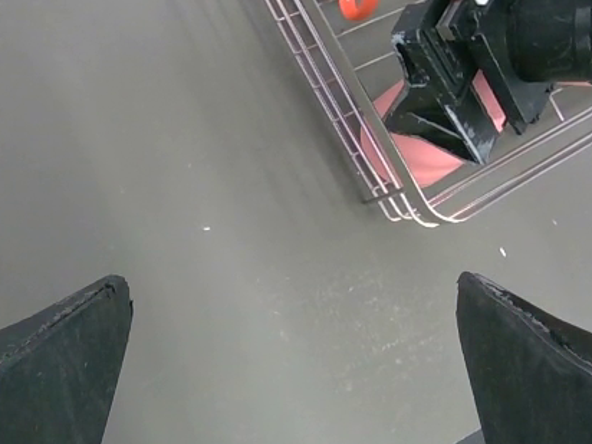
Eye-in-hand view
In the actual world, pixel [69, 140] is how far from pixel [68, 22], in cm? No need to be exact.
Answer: 9 cm
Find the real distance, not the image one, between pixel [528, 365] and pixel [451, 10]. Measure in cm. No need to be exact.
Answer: 20 cm
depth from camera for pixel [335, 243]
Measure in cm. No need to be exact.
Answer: 44 cm
